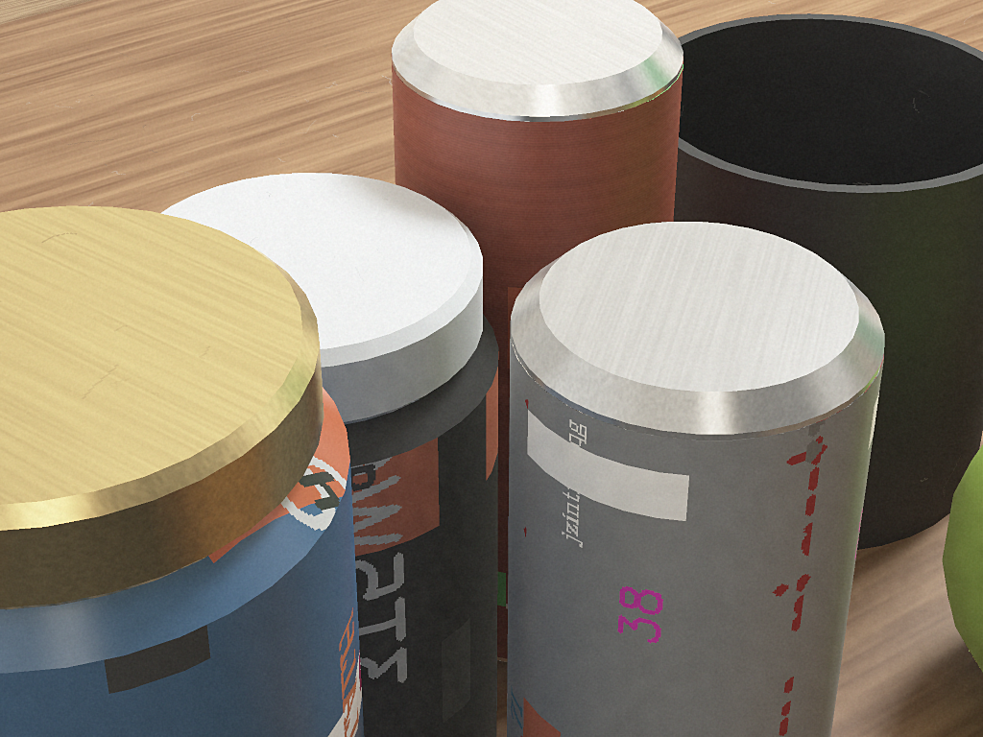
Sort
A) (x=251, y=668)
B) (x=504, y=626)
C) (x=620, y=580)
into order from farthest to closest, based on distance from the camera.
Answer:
(x=504, y=626) > (x=620, y=580) > (x=251, y=668)

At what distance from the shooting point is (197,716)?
0.229 m

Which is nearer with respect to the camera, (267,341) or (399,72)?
(267,341)

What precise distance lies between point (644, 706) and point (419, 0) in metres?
0.449

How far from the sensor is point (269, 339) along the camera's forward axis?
236mm

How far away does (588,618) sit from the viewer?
27.6 cm

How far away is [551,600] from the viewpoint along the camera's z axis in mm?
280

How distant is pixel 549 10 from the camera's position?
13.94 inches

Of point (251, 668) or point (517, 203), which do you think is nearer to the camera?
point (251, 668)

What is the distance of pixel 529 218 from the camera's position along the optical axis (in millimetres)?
338

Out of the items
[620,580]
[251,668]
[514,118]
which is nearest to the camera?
[251,668]

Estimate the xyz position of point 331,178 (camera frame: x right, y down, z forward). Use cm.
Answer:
(-2.8, -3.4, 34.2)

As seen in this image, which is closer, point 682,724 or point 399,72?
point 682,724

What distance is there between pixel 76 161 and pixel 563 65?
0.289m

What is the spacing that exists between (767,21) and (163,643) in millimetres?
276

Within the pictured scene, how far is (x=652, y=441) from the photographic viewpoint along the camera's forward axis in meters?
0.254

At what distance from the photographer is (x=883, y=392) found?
411 mm

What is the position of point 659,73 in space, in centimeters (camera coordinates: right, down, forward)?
(3.0, -5.2, 33.8)

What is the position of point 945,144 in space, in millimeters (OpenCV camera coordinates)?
(107, -53, 452)

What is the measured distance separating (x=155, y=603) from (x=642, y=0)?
50.2 centimetres

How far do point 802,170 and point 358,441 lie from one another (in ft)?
0.667

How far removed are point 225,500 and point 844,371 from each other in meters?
0.089

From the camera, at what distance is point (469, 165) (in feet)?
1.102
